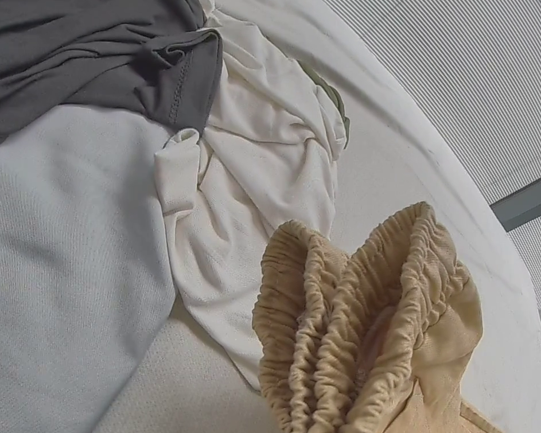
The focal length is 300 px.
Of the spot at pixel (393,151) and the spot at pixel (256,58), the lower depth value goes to the spot at pixel (256,58).
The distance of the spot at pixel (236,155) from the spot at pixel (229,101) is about 4.0 centimetres.
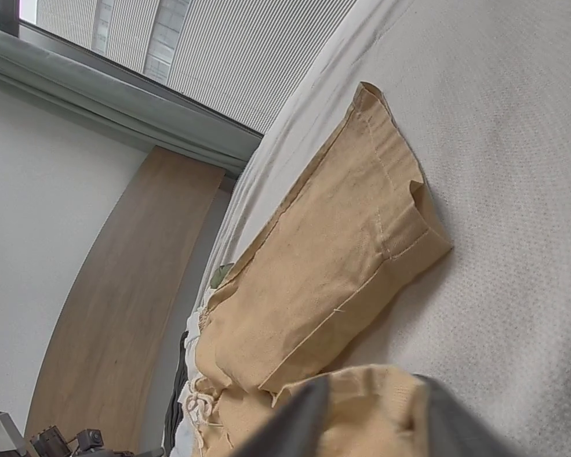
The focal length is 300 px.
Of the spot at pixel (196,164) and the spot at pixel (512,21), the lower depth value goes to the spot at pixel (512,21).
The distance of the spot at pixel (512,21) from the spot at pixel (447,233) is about 13.0 centimetres.
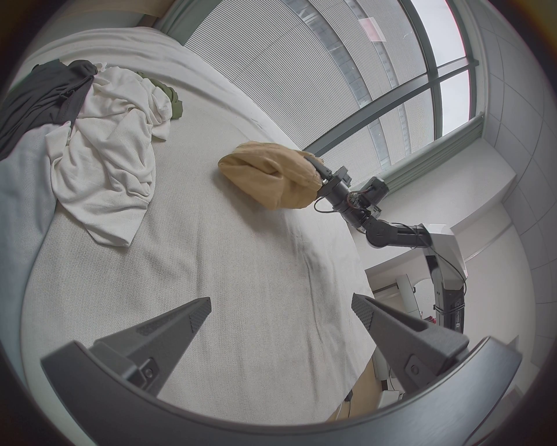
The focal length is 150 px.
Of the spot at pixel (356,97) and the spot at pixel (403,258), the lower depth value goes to the spot at pixel (356,97).
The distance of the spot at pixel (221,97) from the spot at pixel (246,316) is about 64.1 centimetres.
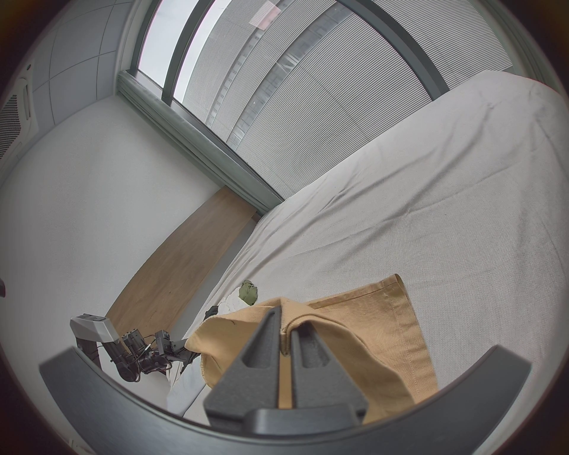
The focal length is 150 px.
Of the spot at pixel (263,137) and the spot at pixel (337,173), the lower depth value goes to the spot at pixel (337,173).
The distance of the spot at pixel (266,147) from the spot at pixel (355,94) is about 72.8 centimetres.
